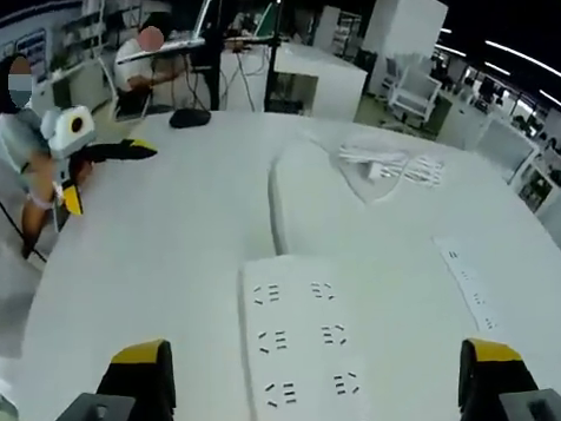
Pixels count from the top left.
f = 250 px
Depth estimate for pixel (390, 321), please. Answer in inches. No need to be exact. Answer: 9 in
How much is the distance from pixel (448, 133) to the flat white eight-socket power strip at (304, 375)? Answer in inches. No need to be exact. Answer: 118 in
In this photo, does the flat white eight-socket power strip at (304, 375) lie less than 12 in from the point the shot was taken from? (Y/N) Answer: Y
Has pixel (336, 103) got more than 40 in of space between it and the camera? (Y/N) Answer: Y
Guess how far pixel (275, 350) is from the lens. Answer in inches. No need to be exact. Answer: 7 in
